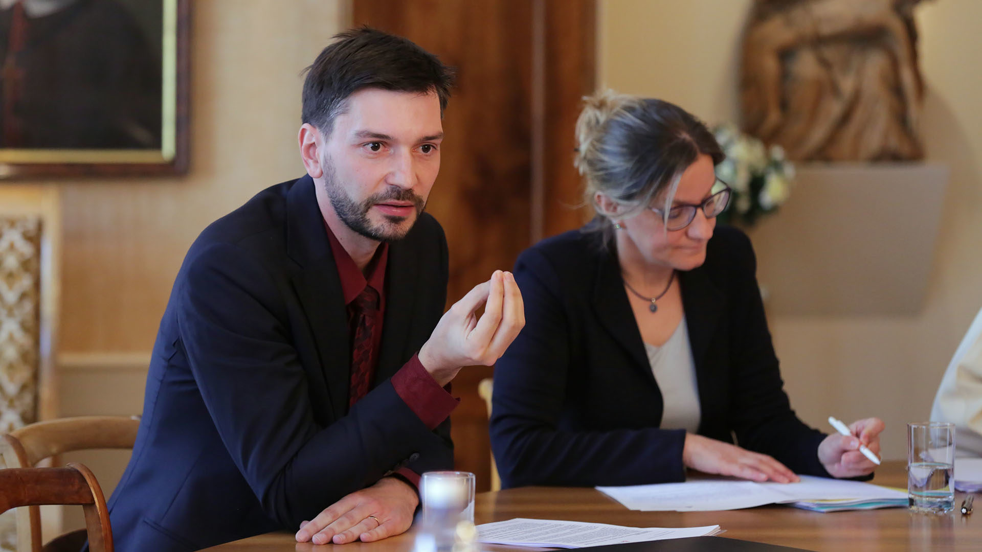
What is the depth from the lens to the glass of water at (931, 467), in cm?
451.6
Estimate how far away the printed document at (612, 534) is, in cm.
436.6
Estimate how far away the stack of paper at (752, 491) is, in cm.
461.3
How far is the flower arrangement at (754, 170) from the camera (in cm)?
743.2
